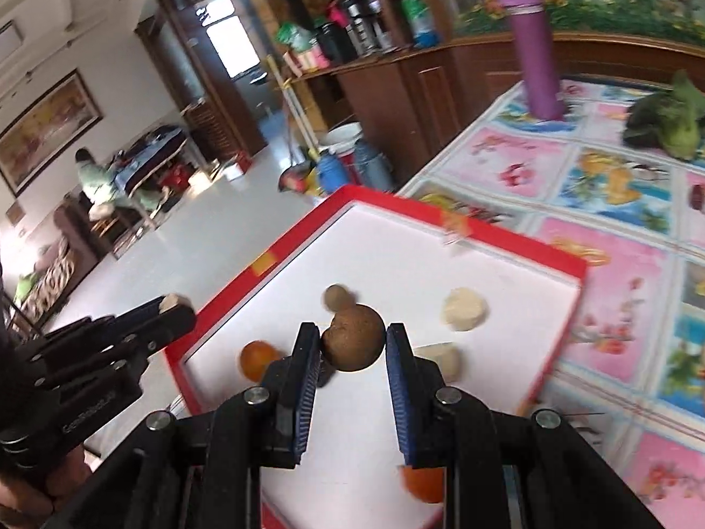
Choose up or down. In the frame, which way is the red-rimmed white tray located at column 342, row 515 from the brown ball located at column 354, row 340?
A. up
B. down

B.

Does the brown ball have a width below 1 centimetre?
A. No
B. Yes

A.

